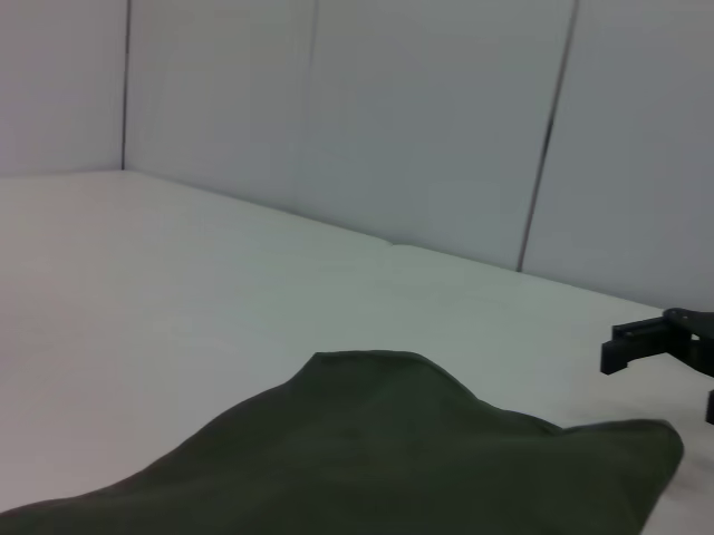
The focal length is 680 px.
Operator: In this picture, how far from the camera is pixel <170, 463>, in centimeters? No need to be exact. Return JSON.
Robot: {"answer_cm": 37}
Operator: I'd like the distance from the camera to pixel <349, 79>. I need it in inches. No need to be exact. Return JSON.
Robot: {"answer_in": 37}
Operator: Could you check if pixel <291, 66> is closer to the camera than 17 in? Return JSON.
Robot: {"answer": false}
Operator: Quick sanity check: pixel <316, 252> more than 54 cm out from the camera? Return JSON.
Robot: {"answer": true}
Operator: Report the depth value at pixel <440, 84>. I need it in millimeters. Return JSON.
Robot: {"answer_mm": 884}
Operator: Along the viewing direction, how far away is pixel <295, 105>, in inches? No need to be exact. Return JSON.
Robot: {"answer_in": 39}
